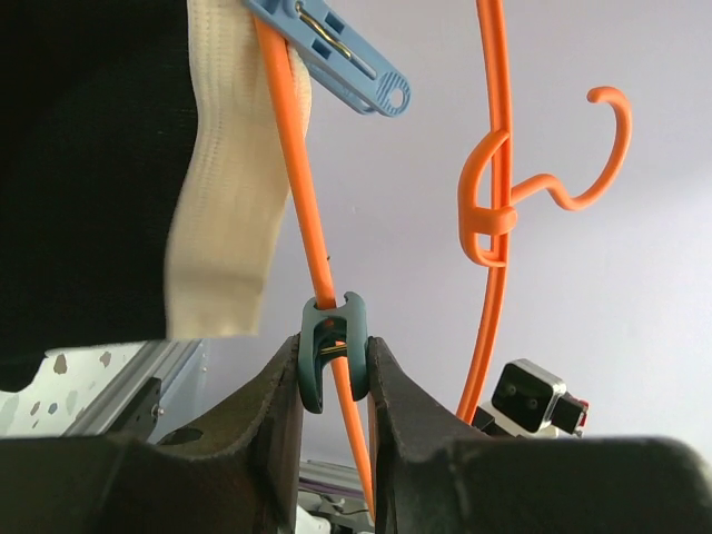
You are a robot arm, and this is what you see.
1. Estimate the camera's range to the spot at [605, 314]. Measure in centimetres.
Approximately 63.1 cm.
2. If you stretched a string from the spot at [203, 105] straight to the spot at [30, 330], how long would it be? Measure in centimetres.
About 8.8 cm.
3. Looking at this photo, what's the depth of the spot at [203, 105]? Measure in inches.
About 4.5 in.
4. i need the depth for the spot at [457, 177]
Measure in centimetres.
The camera is 56.9 cm from the spot at [457, 177].
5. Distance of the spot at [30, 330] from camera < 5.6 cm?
Nope.
